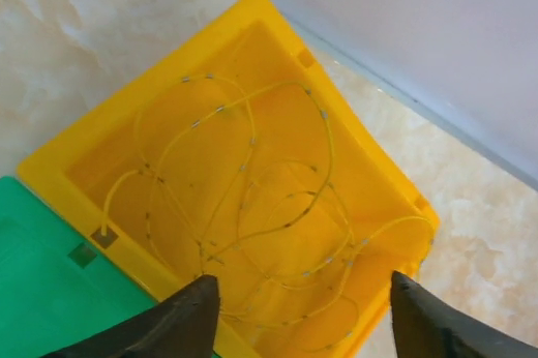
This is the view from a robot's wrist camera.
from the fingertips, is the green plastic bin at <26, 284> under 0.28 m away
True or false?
true

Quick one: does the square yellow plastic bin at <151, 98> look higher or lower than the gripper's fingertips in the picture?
higher

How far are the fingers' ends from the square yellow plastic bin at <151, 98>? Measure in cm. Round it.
9

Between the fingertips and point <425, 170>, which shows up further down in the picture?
the fingertips

